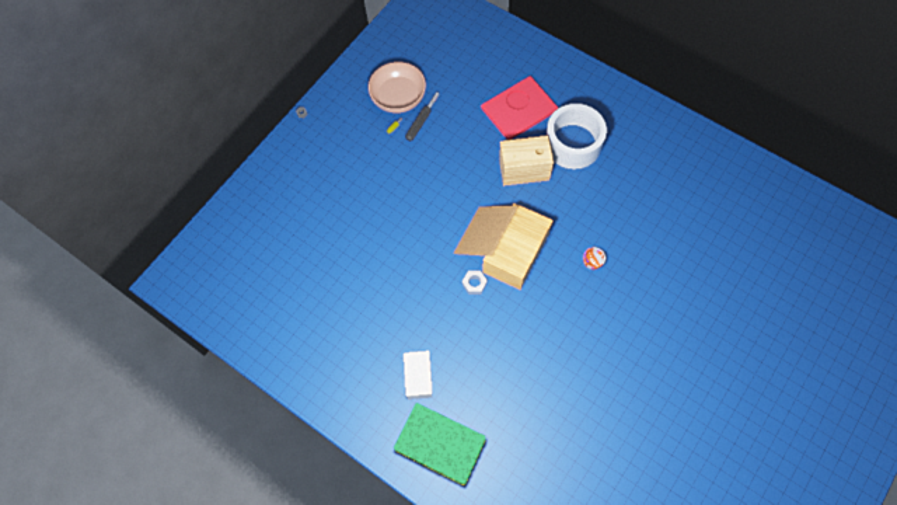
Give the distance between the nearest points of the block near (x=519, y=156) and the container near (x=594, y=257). 13.9 cm.
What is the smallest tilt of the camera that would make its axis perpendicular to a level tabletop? 23°.
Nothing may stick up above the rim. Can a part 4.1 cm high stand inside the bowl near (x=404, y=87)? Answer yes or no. No.
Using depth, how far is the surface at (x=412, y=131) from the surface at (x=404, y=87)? 9.7 cm.
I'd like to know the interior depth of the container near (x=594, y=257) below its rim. 1.2 cm.
